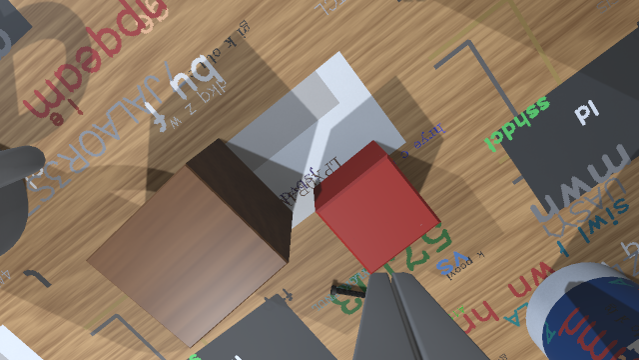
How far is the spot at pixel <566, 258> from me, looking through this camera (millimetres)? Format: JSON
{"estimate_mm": 202}

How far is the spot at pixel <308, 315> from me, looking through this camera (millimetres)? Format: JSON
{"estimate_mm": 205}

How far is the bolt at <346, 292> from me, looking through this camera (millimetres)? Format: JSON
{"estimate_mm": 199}

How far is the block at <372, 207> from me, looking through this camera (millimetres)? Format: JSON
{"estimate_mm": 156}

